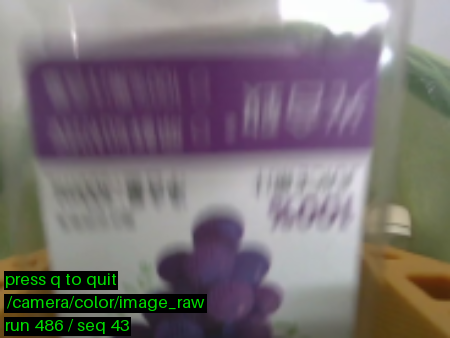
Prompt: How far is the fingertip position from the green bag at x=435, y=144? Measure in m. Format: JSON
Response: {"answer_m": 0.150}

